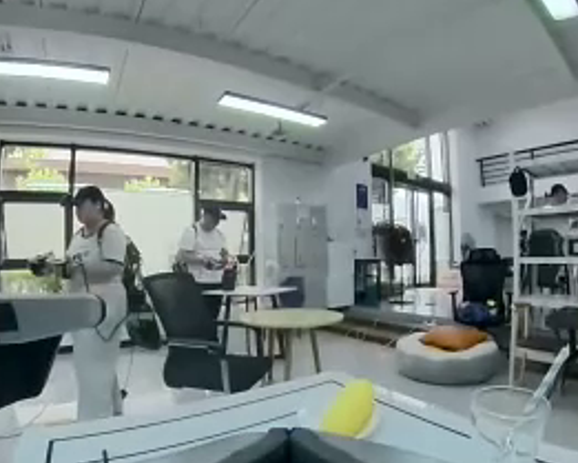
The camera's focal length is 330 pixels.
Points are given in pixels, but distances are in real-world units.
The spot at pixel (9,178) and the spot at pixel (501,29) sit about 5.4 metres from each other.
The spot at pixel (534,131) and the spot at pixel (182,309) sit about 7.1 metres from each other.
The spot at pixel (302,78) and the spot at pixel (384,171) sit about 3.0 metres from each other.
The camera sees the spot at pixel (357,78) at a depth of 3.3 metres.
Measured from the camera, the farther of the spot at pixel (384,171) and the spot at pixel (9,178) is the spot at pixel (384,171).
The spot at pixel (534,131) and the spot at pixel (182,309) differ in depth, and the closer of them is the spot at pixel (182,309).
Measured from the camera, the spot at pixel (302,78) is 3.2 metres away.
